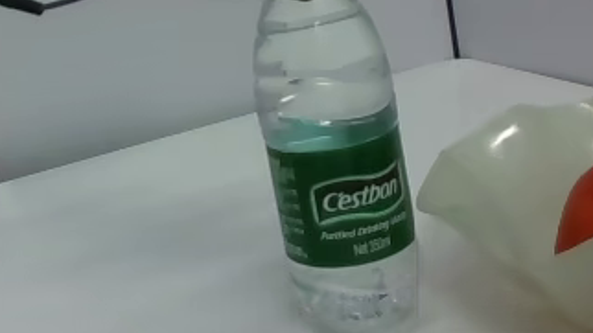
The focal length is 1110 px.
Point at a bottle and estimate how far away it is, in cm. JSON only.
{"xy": [319, 65], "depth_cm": 46.9}
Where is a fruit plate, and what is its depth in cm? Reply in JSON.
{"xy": [499, 184], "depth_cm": 56.1}
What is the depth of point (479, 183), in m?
0.55
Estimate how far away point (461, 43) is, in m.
0.96
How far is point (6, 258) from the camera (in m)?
0.69
